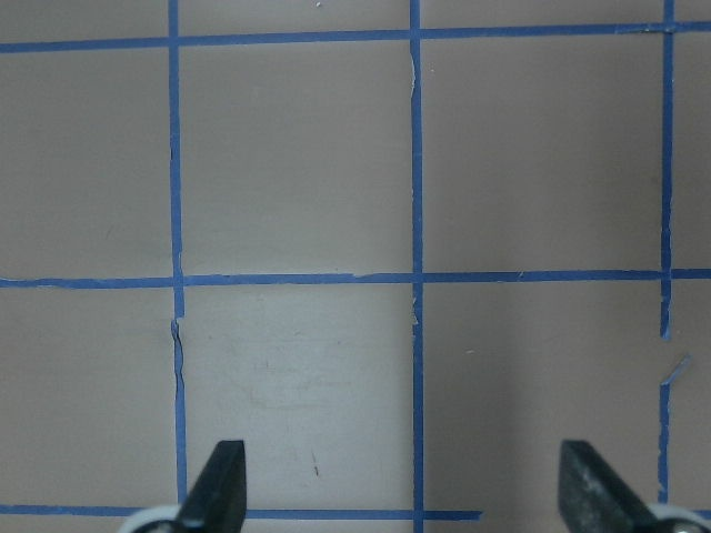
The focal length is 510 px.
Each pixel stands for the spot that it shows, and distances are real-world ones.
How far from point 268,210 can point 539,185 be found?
0.879 ft

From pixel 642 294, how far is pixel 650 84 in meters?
0.203

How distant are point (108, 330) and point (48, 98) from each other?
0.243m

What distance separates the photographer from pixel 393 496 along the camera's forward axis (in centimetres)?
51.8

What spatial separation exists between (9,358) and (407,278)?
0.418m

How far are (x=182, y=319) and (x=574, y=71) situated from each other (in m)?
0.458

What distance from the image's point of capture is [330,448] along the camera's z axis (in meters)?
0.519

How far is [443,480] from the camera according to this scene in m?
0.516

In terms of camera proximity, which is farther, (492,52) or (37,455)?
(37,455)

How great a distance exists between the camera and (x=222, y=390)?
521mm

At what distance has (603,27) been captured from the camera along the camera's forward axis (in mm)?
494

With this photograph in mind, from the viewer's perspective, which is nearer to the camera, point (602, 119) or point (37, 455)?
point (602, 119)

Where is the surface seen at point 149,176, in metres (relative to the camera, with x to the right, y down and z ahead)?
(-0.212, -0.090, 0.517)

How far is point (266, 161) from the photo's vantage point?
1.678 ft

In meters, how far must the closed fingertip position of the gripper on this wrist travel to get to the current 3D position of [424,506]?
0.406

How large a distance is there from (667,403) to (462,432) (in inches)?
7.98

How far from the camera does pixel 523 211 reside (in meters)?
0.503

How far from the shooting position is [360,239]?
51.0 centimetres

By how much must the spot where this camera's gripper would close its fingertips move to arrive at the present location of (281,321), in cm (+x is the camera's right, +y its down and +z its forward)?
(-9.1, -0.2, 35.6)

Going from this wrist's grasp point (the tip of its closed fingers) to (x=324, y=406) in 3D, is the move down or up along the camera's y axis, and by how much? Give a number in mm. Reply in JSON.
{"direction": "down", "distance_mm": 84}

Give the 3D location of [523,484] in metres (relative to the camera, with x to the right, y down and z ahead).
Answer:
(0.163, 0.219, 0.513)

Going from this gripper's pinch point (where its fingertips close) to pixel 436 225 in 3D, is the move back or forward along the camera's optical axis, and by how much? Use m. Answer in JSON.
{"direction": "forward", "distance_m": 0.347}

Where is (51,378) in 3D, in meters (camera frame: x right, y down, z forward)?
(-0.318, 0.116, 0.528)

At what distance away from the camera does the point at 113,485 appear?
20.83 inches
